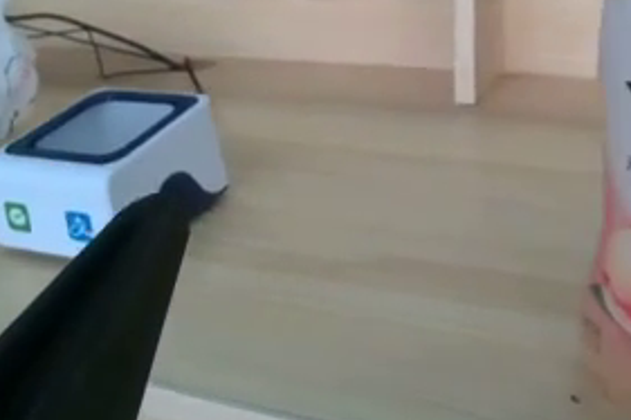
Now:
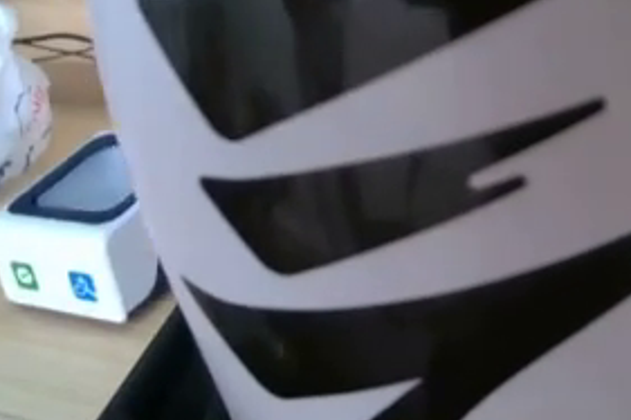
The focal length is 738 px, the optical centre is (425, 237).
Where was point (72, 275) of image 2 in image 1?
[69, 214]
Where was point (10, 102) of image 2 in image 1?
[0, 64]
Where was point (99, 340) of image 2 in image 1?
hidden
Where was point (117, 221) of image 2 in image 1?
[121, 161]
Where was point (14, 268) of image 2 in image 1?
[7, 209]
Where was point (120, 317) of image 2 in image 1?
hidden
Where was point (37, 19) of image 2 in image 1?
out of view
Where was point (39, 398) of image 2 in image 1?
hidden
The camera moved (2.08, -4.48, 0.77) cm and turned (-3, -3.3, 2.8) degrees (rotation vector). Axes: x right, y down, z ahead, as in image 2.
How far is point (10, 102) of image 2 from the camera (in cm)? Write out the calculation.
In image 1: (0, 64)
Lens distortion: small
Corrected for the turn = (0, 64) rotated by (3, 3.3, -2.8) degrees = (41, 48)
Shift in y = 48 - 102 = -54 px
Pixels from centre = 48 - 237 = -189 px
Depth = (focal length · move down - pixels from centre · move ahead) / shift = (738 · (-4.48) - (-189) · 0.77) / (-54) = (-3306.24 - (-145.53)) / (-54) = -3160.71 / (-54) = 58.5 cm
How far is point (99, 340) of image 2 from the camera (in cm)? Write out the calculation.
In image 1: hidden, so can't triangulate
Depth by eye ≈ 39.5 cm
